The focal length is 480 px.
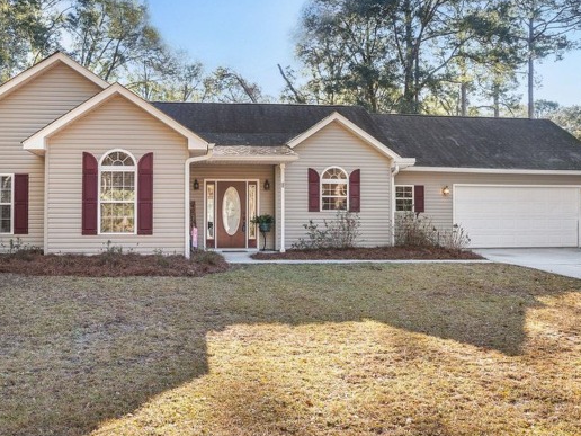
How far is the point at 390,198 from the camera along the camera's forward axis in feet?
49.0

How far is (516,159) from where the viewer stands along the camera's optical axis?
56.4 ft

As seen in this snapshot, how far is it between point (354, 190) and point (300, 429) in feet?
38.5

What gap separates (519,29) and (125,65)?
2153 cm

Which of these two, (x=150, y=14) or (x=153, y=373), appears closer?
(x=153, y=373)

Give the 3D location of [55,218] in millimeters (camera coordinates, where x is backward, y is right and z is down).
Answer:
(-10378, -5353, -1)

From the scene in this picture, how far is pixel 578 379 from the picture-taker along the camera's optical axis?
441 cm

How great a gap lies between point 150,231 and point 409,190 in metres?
9.02

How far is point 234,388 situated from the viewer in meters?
3.89

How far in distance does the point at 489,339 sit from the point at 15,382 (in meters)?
4.96

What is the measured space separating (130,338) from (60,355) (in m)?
0.83

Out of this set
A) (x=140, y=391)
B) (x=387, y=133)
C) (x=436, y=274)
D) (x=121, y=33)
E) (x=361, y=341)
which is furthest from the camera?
(x=121, y=33)

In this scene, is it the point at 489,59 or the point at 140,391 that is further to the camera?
the point at 489,59

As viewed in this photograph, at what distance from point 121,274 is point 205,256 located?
8.28 ft

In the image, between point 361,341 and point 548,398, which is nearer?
point 548,398

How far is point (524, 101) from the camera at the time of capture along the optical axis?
3794 centimetres

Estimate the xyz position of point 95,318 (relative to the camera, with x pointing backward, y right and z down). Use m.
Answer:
(-5.99, -2.59, 1.33)

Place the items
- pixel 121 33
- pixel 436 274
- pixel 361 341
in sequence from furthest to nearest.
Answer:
pixel 121 33 > pixel 436 274 > pixel 361 341

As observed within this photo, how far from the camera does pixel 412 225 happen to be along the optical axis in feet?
50.5

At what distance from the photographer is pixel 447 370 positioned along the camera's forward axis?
179 inches

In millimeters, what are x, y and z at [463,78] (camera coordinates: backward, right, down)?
(-26660, 8842, -7167)

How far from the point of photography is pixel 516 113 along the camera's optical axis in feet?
132

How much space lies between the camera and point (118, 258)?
1000cm
